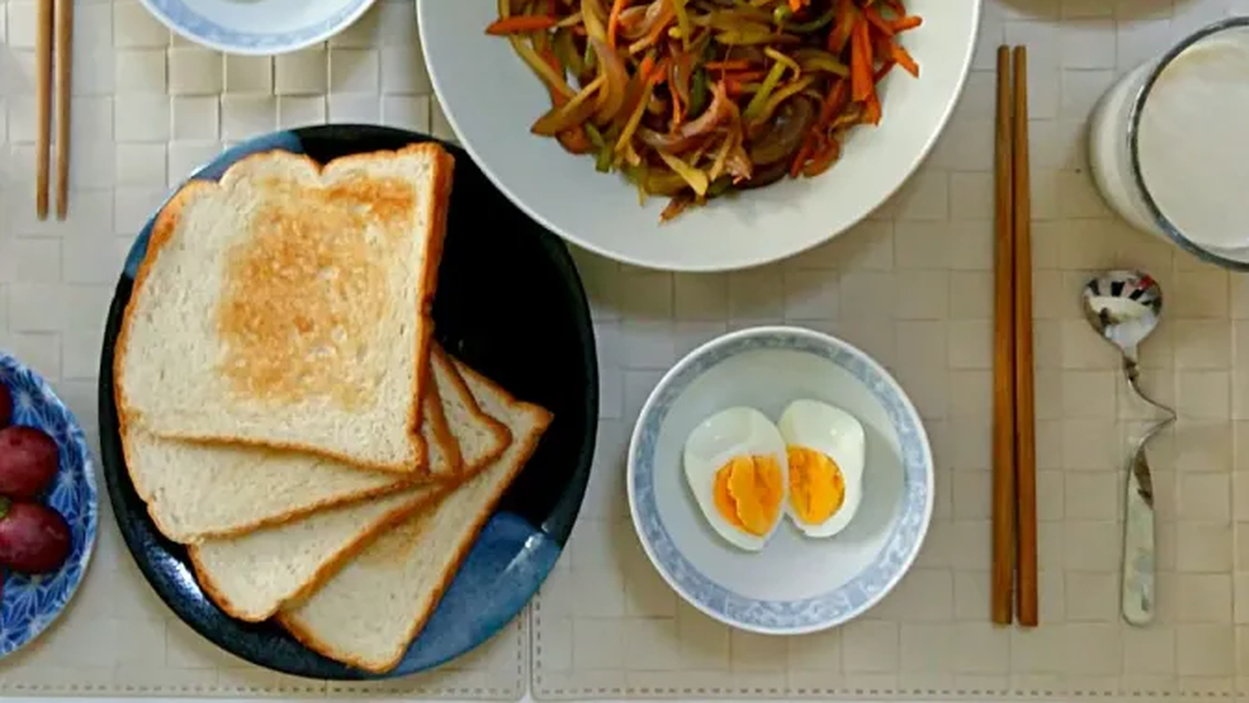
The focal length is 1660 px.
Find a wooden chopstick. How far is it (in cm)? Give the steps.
Location: (1004, 347)
Opposite edges: (1004, 47), (1004, 620)
Size in the image = 620 − 47 = 573 px
Actual size ≈ 23.3 cm
Distance = focal length × actual size / size in the image = 1660 × 23.3 / 573 = 67.5 cm
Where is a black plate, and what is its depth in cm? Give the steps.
Location: (474, 325)
Opposite edges: (257, 664), (546, 236)
Size in the image = √((546 − 257)² + (664 − 236)²) = 516 px
Actual size ≈ 21.0 cm
Distance = focal length × actual size / size in the image = 1660 × 21.0 / 516 = 67.6 cm
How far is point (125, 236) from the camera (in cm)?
70.0
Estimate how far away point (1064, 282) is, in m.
0.684
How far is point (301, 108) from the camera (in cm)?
69.5
